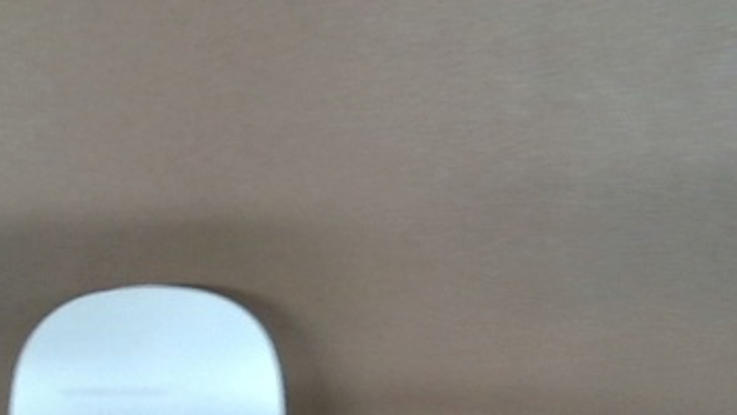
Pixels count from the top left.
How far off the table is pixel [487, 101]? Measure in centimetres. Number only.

0.0

